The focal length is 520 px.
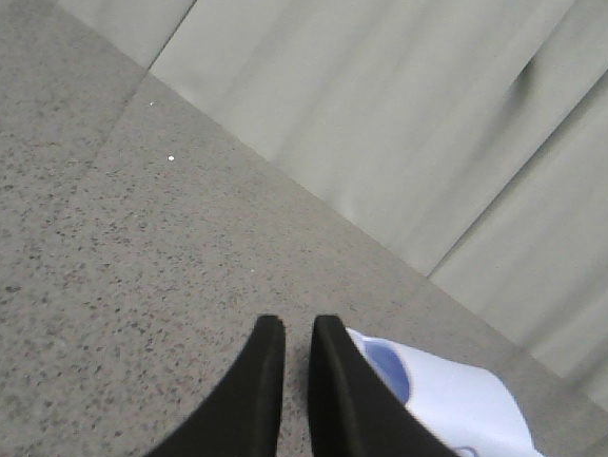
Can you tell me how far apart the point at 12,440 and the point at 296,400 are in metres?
0.153

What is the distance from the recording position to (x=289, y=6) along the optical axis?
0.564 meters

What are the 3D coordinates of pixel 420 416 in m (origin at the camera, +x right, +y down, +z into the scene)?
(0.061, 0.098, 0.278)

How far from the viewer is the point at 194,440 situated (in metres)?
0.069

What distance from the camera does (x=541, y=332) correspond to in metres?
0.729

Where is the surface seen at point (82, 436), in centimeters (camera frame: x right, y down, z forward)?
(-7.9, 7.4, 19.0)

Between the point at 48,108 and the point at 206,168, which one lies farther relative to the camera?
the point at 206,168

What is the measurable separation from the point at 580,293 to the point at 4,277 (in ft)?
2.272

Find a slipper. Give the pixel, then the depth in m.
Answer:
(459, 395), 0.304 m

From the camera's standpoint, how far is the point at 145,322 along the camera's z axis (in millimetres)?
258

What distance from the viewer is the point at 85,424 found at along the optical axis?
0.637ft

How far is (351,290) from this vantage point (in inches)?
18.85

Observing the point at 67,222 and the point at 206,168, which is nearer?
the point at 67,222

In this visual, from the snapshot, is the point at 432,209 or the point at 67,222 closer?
the point at 67,222

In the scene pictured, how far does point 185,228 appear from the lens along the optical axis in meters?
0.361

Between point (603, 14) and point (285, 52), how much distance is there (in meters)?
0.352

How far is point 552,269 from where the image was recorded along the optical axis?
0.689m

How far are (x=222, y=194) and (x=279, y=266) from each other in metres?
0.088
